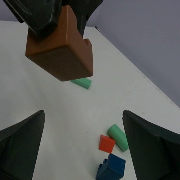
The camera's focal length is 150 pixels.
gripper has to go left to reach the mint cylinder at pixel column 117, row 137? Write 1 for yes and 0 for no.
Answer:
0
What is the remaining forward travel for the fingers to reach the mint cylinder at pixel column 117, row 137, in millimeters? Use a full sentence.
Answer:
To be level with the mint cylinder at pixel column 117, row 137, the gripper must still advance 52 mm.
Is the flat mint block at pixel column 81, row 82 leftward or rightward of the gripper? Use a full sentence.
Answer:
In this image, the flat mint block at pixel column 81, row 82 sits on the gripper's left.
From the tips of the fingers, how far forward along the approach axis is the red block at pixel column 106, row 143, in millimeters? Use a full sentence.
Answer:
Only counting the approach direction, the red block at pixel column 106, row 143 is forward of the fingertip plane by 37 mm.
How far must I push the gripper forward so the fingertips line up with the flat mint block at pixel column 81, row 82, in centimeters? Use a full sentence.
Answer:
Measured along the approach axis, the fingertips are short of the flat mint block at pixel column 81, row 82 by 21.5 cm.
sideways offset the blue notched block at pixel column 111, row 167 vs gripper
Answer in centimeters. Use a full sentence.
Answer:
The lateral shift required before the jaws line up with the blue notched block at pixel column 111, row 167 is 4.3 cm right.
